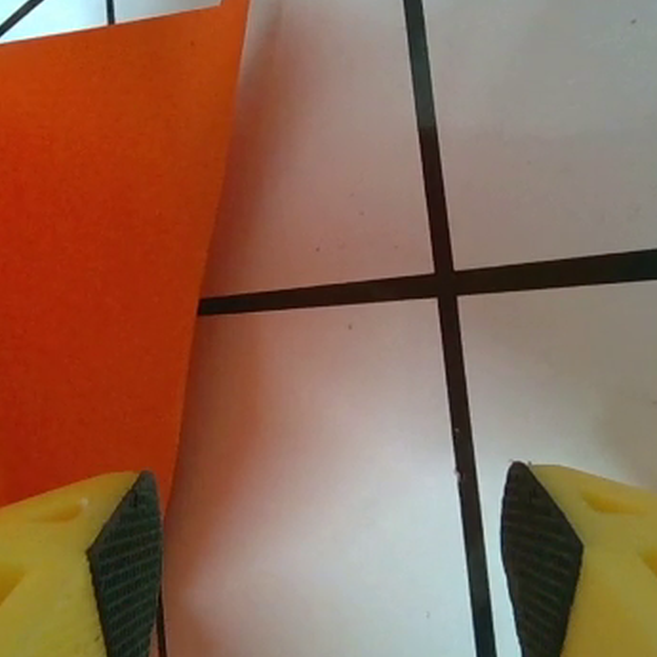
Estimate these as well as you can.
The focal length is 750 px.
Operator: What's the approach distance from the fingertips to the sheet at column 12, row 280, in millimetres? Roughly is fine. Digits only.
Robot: 71
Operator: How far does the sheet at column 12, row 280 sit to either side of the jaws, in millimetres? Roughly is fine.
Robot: 67 left
